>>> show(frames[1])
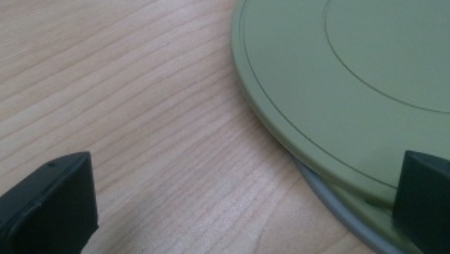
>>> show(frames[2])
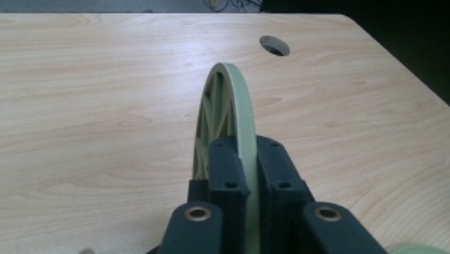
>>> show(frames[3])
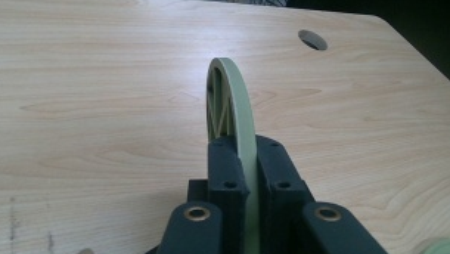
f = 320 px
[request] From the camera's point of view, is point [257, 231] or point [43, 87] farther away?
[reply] point [43, 87]
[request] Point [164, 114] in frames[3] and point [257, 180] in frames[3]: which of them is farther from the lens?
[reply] point [164, 114] in frames[3]
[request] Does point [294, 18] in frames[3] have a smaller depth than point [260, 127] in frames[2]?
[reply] no
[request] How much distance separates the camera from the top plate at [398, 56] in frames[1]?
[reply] 0.120 metres
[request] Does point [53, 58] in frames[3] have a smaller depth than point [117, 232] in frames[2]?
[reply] no
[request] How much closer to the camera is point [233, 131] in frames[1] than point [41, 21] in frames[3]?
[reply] 0.193 metres
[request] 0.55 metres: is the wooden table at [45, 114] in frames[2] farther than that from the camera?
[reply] no
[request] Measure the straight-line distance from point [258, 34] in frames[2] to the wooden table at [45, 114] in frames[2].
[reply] 0.327 metres
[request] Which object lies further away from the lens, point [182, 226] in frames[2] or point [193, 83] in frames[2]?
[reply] point [193, 83] in frames[2]
